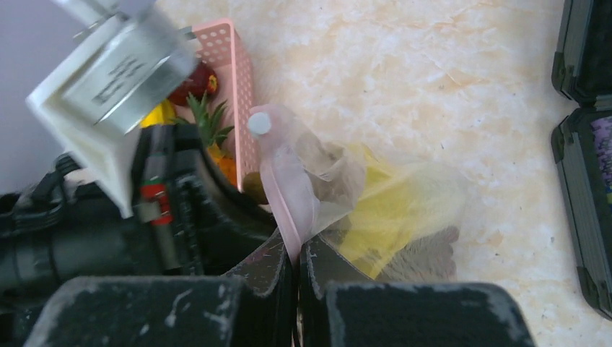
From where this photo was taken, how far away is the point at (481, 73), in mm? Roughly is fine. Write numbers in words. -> Four hundred eight millimetres.
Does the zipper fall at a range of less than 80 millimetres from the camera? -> No.
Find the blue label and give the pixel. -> Not in frame.
